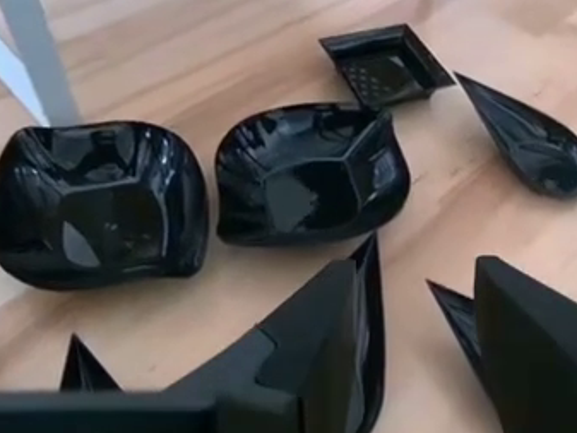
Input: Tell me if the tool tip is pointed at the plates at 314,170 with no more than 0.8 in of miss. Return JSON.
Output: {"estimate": false}
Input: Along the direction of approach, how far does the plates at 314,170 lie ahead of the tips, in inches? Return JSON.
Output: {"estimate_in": 7}
